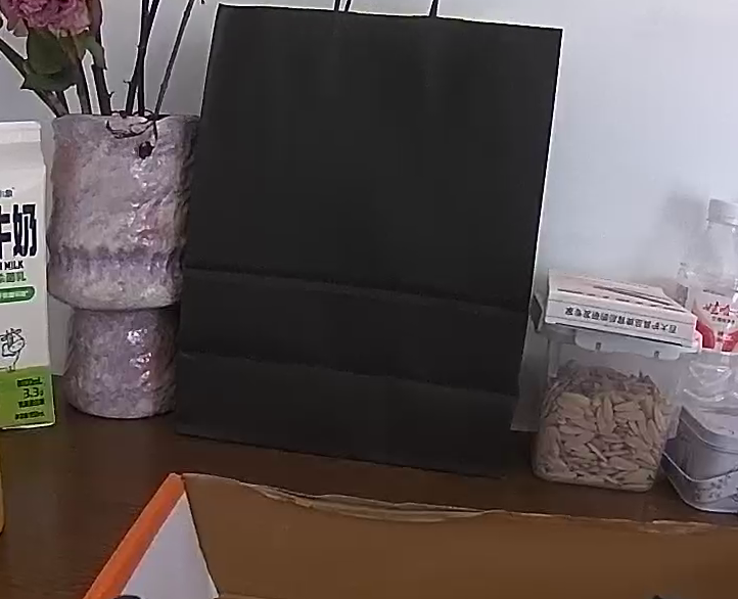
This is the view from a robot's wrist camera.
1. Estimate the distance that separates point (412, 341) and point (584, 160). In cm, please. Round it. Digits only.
22
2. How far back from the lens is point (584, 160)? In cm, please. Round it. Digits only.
61
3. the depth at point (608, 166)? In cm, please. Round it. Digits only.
61
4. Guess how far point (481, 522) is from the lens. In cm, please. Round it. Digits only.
34
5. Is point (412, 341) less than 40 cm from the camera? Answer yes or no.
no
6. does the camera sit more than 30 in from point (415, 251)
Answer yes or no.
no
